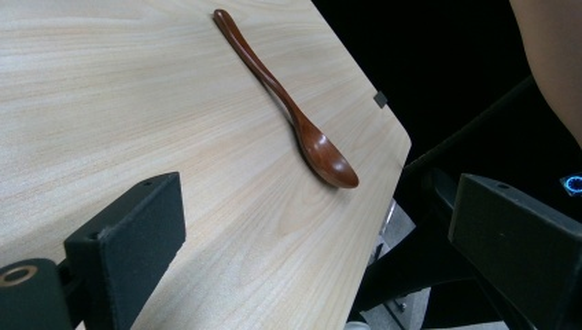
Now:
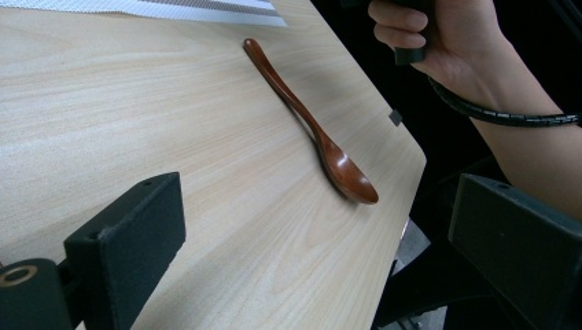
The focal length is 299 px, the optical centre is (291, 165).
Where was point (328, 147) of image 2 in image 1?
[306, 129]
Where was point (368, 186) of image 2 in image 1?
[349, 170]
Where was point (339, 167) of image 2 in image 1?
[318, 149]
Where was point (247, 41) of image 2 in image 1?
[218, 13]
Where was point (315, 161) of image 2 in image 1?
[291, 143]
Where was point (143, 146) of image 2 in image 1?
[85, 124]
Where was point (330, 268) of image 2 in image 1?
[304, 257]
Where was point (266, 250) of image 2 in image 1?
[233, 240]
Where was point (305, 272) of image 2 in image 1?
[276, 262]
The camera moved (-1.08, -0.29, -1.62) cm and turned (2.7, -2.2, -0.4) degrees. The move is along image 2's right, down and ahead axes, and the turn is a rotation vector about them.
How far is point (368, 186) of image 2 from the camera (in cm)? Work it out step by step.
In image 1: (349, 170)
Lens distortion: small
Corrected for the turn = (349, 170) rotated by (-2.7, 2.2, 0.4) degrees = (361, 185)
Disparity in x = 361 - 368 = -7 px, too small to triangulate
Depth by eye ≈ 25.4 cm
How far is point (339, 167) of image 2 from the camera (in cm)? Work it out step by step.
In image 1: (318, 149)
Lens distortion: small
Corrected for the turn = (318, 149) rotated by (-2.7, 2.2, 0.4) degrees = (330, 163)
Disparity in x = 330 - 339 = -9 px, too small to triangulate
Depth by eye ≈ 24.9 cm
